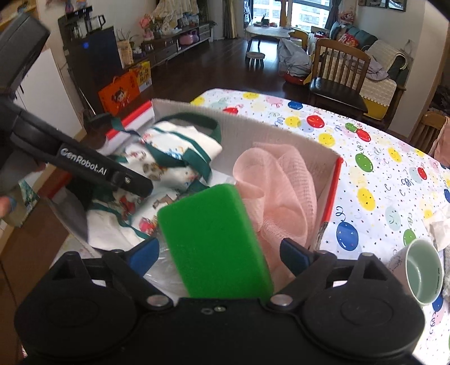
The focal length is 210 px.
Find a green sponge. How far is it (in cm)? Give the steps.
Pixel: (213, 243)
Edge pixels: (177, 267), (256, 236)
Apparent size = √((256 − 177)² + (267 − 236)²) = 85 px
Actual size ≈ 6.4 cm
Distance = focal length × actual size / apparent size = 210 × 6.4 / 85 = 15.8 cm
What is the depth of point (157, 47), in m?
2.234
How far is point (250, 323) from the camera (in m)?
0.047
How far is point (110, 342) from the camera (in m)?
0.035
